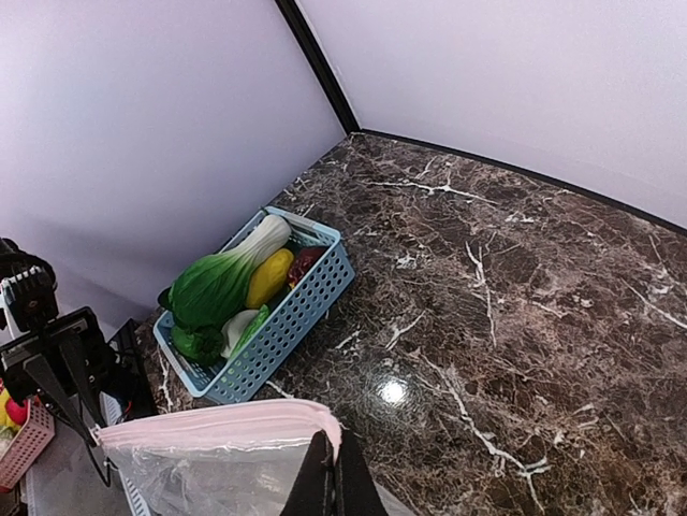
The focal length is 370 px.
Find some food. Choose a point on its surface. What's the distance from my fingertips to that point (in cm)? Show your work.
Where the fingertips would meet: at (335, 445), depth ≈ 9.4 cm
Food: at (268, 278), depth ≈ 56.2 cm
Forward = object depth − fingertip depth = 56.2 − 9.4 = 46.8 cm
Right of the fingertips ≈ -10.0 cm
Down from the fingertips ≈ -2.1 cm
Distance = √(forward² + right² + down²) = √(46.8² + (-10.0)² + (-2.1)²) = 47.9 cm
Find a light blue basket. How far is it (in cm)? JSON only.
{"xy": [232, 382], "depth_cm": 45.2}
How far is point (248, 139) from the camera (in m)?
0.78
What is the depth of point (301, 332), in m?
0.51
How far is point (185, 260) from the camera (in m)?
0.80
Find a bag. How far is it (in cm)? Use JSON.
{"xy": [222, 441], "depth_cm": 13.2}
